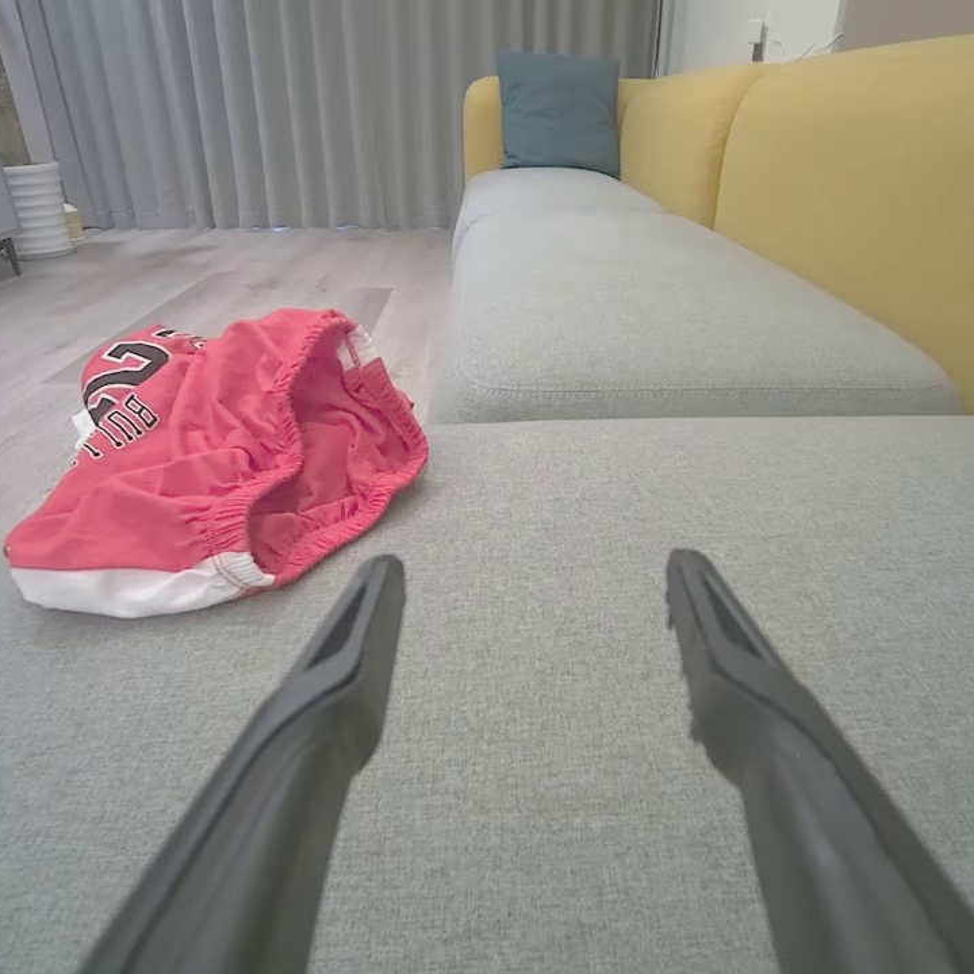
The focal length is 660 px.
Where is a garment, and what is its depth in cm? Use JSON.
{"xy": [252, 451], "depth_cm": 35.5}
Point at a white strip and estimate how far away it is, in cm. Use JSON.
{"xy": [126, 593], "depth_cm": 28.4}
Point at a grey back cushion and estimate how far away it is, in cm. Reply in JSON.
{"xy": [559, 89], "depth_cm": 250.0}
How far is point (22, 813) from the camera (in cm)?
21.4
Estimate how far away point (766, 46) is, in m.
2.009
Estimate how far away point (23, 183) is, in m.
2.636
